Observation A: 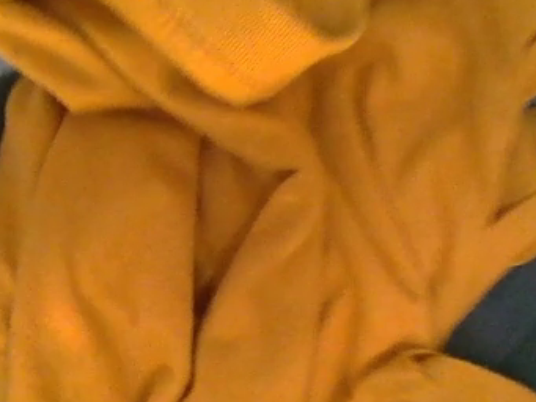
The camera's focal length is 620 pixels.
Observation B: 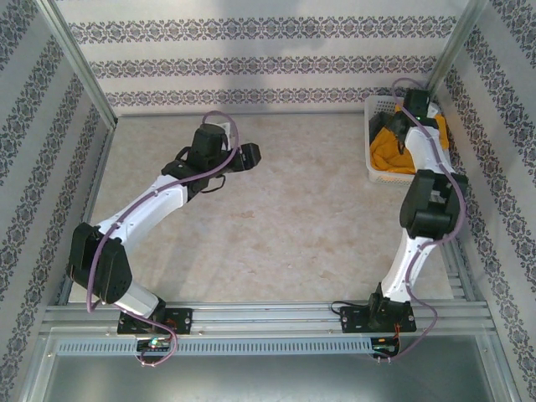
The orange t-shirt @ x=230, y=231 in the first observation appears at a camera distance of 0.177 m.
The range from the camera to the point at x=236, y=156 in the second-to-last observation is 0.179 m.
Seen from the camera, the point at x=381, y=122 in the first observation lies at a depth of 0.185 m.
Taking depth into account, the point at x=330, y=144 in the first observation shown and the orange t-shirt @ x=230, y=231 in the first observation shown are 0.039 m apart.
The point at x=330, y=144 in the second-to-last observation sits 0.183 m from the camera.
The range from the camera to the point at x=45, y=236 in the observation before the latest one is 0.164 m.
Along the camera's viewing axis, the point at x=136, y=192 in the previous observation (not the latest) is 0.170 m out.
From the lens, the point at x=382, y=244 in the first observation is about 0.179 m away.
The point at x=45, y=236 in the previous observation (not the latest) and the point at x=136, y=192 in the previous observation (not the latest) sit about 0.028 m from each other.
